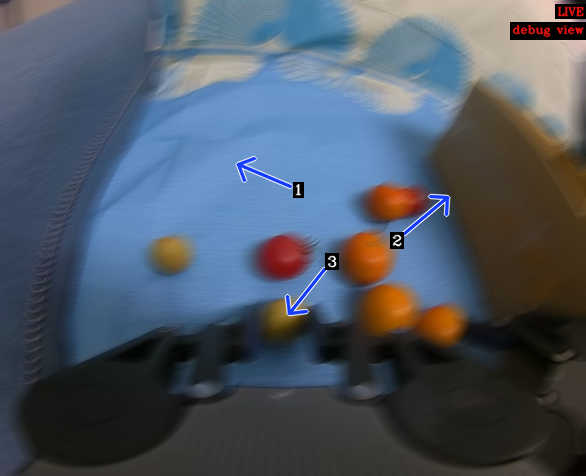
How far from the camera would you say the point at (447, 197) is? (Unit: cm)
27.8 centimetres.
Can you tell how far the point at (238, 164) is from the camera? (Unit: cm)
23.8 centimetres.
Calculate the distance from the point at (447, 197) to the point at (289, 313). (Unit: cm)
25.1 centimetres.
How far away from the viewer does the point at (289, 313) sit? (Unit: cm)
13.9 centimetres.
